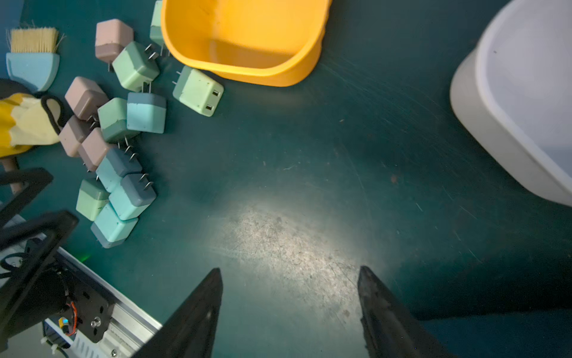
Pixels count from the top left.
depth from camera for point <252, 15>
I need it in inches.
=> Somewhere near 9.6in.
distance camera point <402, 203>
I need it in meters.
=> Approximately 0.206m.
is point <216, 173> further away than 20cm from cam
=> yes
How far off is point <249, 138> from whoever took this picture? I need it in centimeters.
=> 24.8cm or so.
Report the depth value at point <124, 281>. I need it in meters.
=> 0.297m.
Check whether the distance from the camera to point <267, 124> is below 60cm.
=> yes
